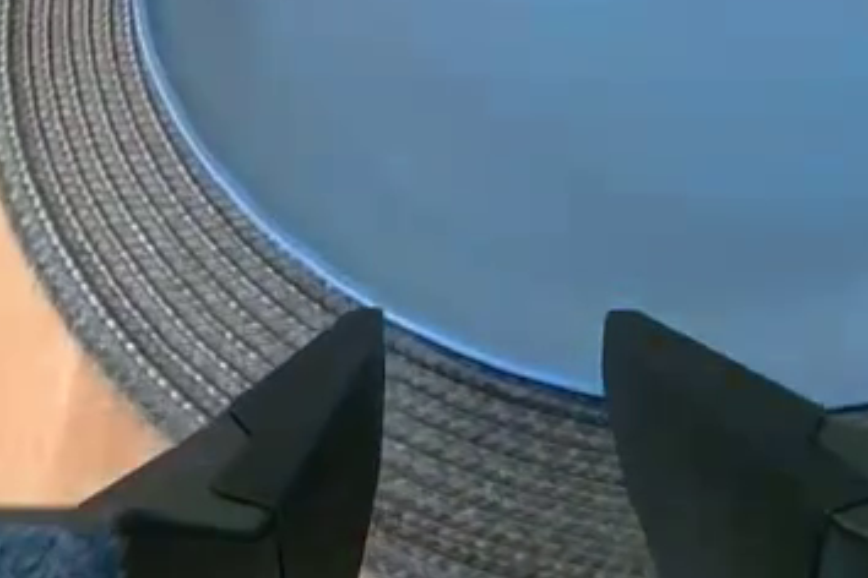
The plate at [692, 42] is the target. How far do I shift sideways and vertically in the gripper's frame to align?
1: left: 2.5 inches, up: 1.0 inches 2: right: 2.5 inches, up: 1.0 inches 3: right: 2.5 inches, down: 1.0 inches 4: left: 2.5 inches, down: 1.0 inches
2
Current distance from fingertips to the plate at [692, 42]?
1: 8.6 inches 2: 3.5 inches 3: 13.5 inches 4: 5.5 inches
4
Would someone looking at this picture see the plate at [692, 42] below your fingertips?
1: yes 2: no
2
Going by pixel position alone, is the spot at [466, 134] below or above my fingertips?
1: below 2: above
2
